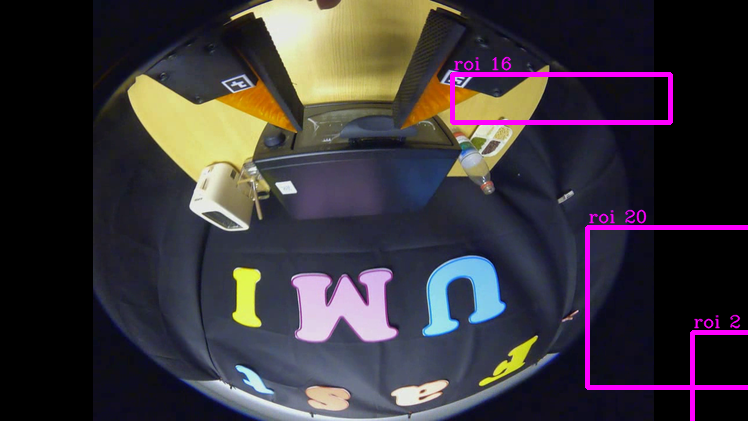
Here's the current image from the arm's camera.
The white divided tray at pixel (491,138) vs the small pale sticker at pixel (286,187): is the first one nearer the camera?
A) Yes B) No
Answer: B) No
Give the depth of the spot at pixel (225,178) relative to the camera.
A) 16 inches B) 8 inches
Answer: A) 16 inches
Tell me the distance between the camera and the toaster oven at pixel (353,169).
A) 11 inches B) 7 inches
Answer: A) 11 inches
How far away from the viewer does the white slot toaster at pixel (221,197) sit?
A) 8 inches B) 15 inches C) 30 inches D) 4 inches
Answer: B) 15 inches
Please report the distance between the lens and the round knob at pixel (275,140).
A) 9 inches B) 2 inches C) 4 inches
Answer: A) 9 inches
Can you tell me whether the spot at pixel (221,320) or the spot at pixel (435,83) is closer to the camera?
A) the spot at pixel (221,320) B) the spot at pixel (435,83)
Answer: B) the spot at pixel (435,83)
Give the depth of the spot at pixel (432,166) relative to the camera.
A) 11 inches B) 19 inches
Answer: A) 11 inches
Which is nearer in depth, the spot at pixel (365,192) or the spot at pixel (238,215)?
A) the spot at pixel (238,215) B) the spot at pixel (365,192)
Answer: B) the spot at pixel (365,192)
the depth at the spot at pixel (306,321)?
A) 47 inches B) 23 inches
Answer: B) 23 inches
